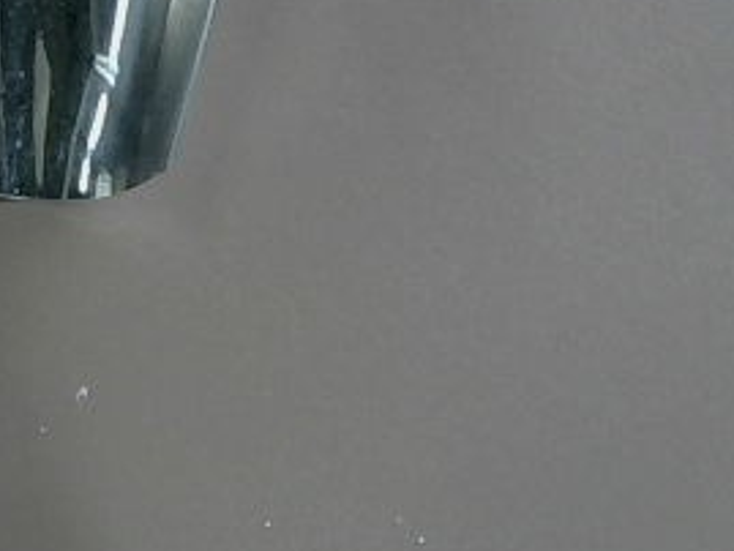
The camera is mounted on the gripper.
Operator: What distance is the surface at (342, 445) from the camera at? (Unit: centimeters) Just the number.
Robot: 30.6
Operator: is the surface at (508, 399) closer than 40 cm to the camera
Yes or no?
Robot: Yes.
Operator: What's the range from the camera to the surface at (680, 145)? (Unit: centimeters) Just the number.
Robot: 30.4
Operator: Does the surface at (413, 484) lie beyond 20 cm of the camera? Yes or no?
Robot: Yes.
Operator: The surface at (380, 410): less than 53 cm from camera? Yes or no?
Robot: Yes.
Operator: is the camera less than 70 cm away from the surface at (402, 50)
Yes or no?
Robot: Yes.
